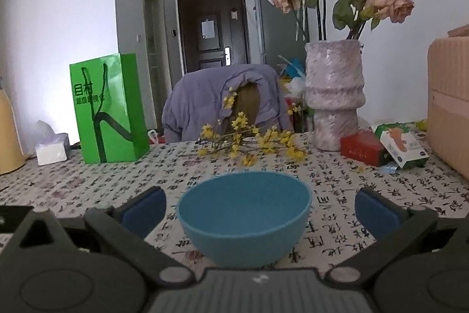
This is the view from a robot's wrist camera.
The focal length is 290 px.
For a two-finger grasp, how wide is the flower vase?
14 centimeters
how long the flower vase is?
25 centimeters
Which one is farther, camera-wise: the bowl or the flower vase?
the flower vase
Next, the distance between the bowl seen at (244, 220) and the flower vase seen at (335, 81).
37 centimeters
